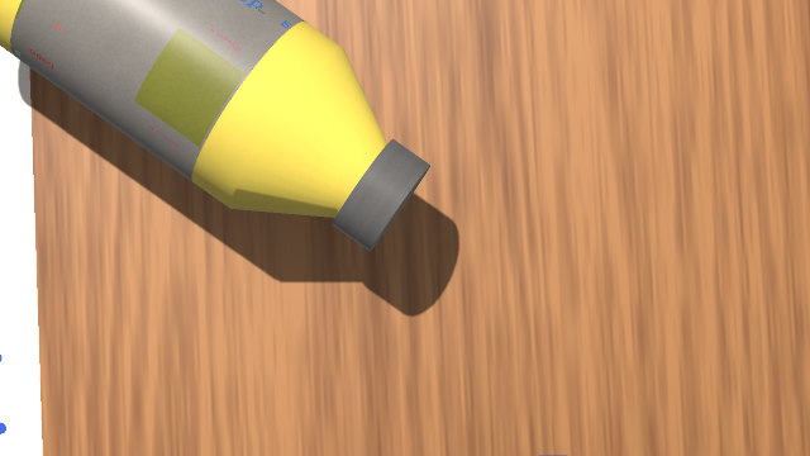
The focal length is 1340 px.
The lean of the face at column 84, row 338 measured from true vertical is 90°.
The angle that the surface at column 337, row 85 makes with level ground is 52°.
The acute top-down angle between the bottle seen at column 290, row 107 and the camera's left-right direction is 35°.
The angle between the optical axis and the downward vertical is 3°.
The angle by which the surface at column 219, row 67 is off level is 3°.
